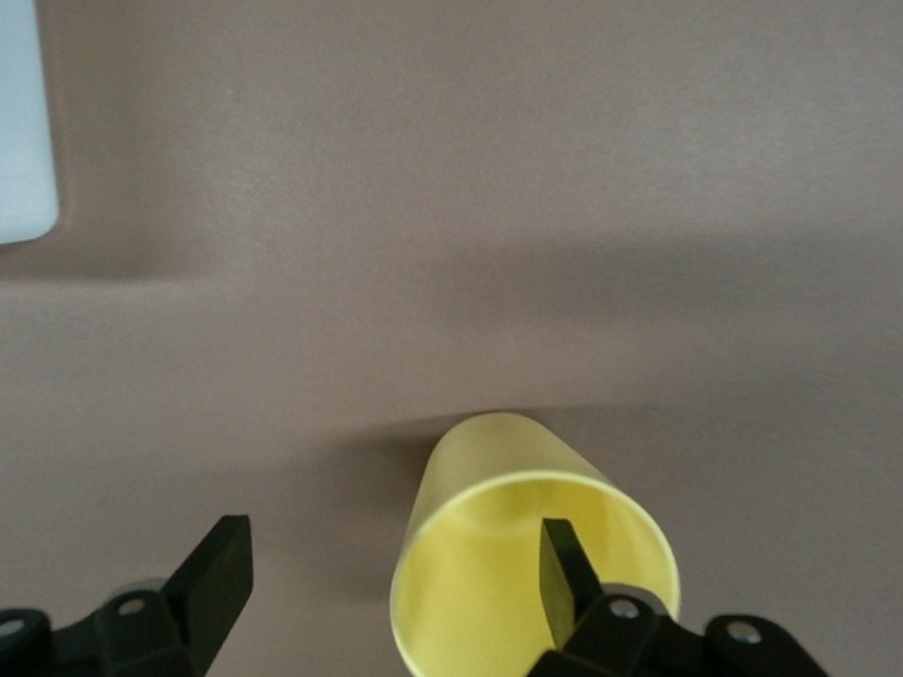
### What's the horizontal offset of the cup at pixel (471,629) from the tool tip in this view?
From here, 1in to the right.

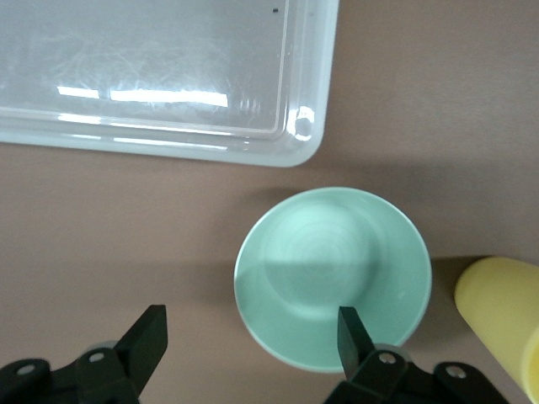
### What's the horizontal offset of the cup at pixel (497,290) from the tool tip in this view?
From here, 6in to the right.

